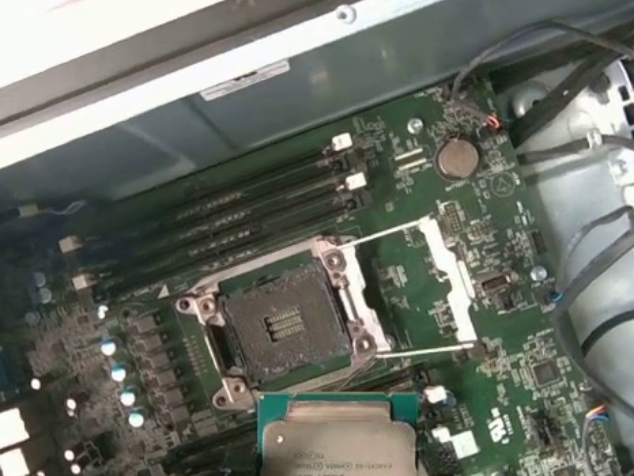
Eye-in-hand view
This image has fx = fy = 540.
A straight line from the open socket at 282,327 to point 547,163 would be 17.1 cm long.
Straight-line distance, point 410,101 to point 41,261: 21.6 cm.
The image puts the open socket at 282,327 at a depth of 28.5 cm.
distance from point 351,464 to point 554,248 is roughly 20.6 cm
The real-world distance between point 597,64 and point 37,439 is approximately 35.4 cm.
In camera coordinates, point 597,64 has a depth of 28.6 cm.
